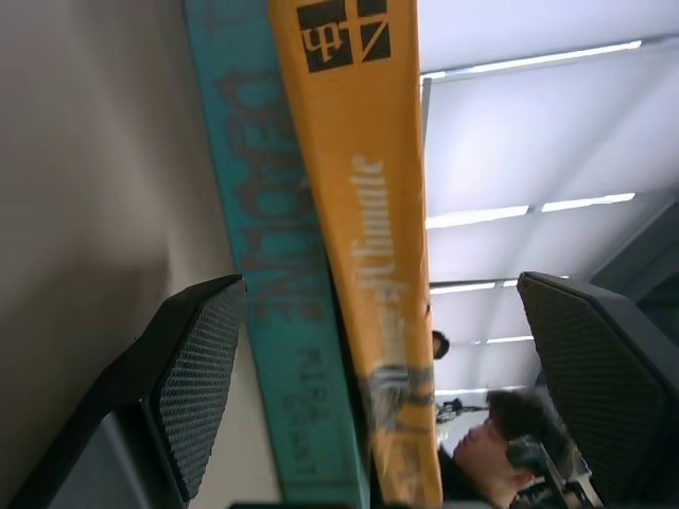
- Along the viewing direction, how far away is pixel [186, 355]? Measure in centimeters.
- I'd estimate 6.7 cm.
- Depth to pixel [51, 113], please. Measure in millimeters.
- Roughly 63 mm.
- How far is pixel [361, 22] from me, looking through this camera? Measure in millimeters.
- Somewhere near 85 mm.
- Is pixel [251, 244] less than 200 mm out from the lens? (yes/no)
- yes
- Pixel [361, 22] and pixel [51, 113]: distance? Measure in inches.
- ~2.3 in
